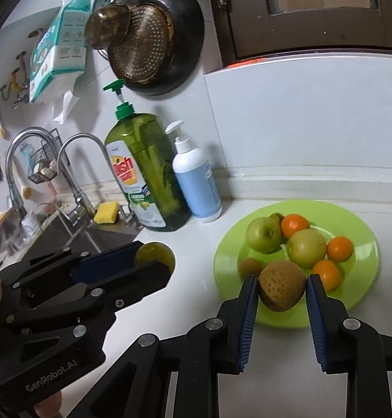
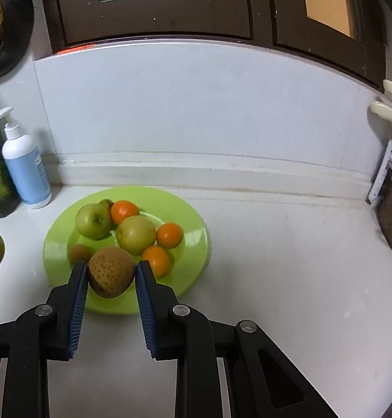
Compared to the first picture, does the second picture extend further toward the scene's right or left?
right
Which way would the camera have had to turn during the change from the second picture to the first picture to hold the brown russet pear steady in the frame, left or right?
right
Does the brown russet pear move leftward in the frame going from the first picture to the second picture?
yes
